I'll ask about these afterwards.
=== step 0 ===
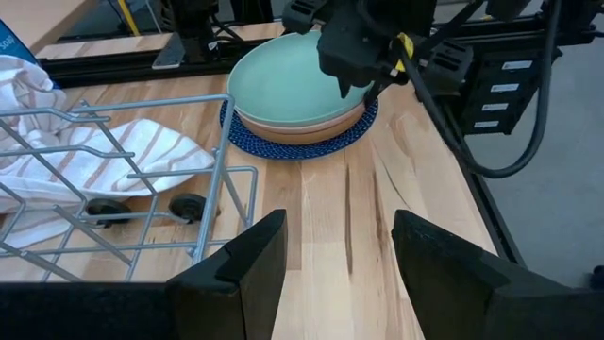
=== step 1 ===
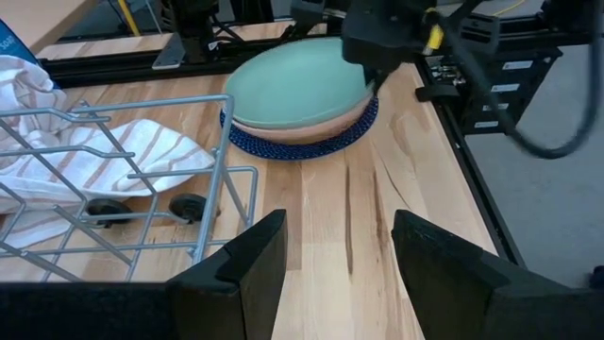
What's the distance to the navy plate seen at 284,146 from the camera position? 38.2 centimetres.
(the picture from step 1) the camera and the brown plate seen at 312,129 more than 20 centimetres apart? Yes.
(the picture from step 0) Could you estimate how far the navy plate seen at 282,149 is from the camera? 36.8 centimetres.
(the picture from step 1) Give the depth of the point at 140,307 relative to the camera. 3.5 centimetres.
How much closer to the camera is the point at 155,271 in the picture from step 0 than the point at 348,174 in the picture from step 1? 6.1 centimetres.
